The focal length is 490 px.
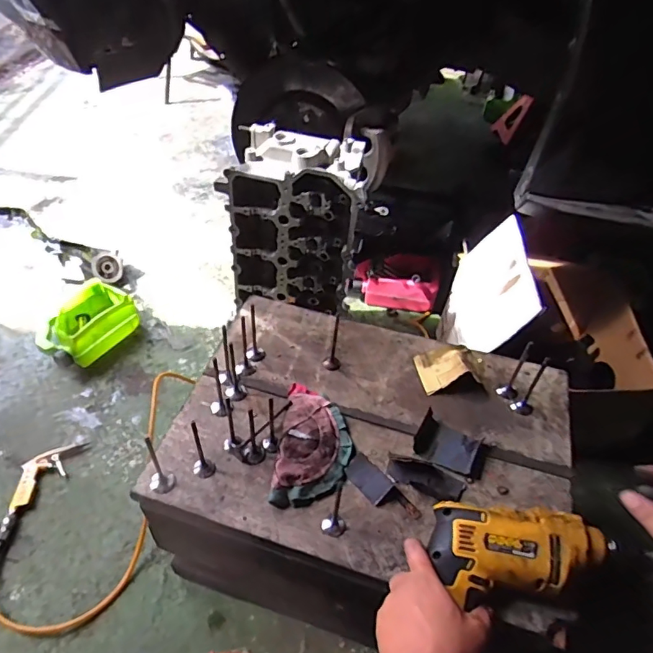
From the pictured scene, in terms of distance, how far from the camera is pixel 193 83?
220.0 centimetres

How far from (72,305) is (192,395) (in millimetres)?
610

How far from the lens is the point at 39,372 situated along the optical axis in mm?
1066

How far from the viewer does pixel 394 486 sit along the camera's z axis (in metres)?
0.626

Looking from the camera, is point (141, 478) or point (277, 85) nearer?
point (141, 478)

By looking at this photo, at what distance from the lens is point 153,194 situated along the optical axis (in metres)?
1.616

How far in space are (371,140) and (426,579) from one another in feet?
2.529

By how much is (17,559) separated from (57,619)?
0.134 metres

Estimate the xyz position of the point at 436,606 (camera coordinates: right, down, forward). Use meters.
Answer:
(0.103, 0.263, 0.458)

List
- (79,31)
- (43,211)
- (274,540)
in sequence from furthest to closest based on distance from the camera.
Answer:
(43,211) > (79,31) > (274,540)

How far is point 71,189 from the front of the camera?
1580mm

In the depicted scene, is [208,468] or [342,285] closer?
[208,468]

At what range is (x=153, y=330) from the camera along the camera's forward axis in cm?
118.6

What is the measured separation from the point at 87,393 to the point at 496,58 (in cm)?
120.0

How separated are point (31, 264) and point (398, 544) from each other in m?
1.230

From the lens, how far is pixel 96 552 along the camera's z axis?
32.66 inches

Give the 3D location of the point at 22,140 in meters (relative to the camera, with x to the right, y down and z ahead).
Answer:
(-1.102, -0.669, 1.758)

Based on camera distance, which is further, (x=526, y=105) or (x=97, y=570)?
(x=526, y=105)

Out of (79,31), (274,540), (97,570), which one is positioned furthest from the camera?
(79,31)

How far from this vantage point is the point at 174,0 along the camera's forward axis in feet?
3.921

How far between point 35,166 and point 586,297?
171.7 centimetres

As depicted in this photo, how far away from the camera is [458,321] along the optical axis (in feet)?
3.390

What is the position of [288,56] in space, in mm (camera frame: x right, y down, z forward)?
(-71, -501, 933)
